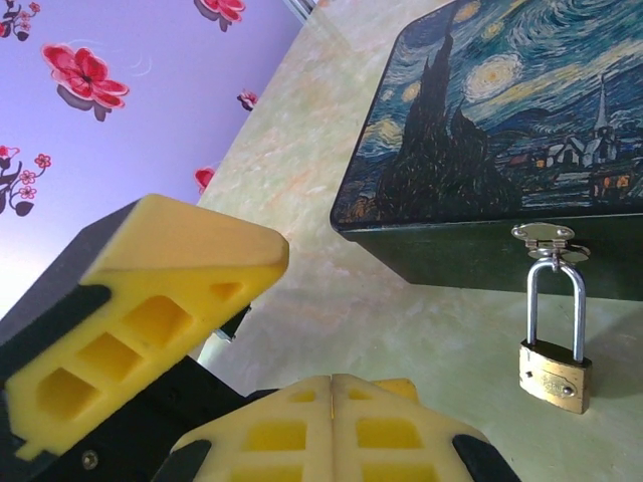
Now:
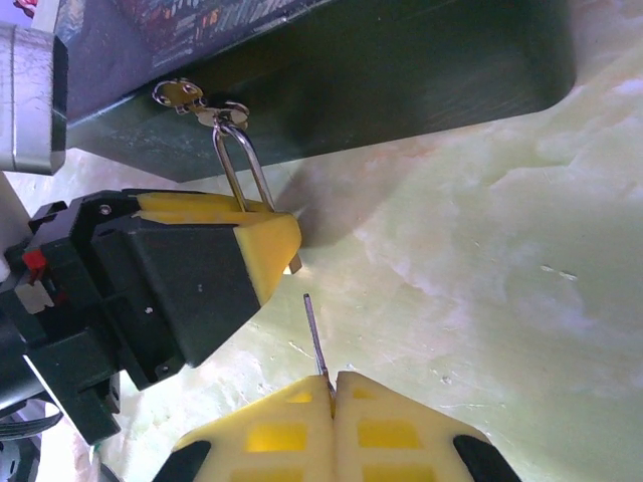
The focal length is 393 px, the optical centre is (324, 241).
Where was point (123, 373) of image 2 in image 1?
hidden
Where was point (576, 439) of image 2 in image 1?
out of view
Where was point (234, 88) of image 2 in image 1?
[606, 240]
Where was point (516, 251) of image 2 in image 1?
out of view
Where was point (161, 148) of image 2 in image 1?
[442, 258]
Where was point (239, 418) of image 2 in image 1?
on the gripper
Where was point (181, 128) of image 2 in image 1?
[492, 251]
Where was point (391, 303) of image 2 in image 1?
out of view
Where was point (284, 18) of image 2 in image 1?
out of view
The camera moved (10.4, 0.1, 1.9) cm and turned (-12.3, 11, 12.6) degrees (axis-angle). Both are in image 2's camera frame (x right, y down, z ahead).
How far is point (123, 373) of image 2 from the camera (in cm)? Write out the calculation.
In image 1: hidden, so can't triangulate
Estimated depth ≈ 26.7 cm
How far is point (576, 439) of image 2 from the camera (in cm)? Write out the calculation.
In image 1: out of view, so can't triangulate
Estimated depth ≈ 12.0 cm
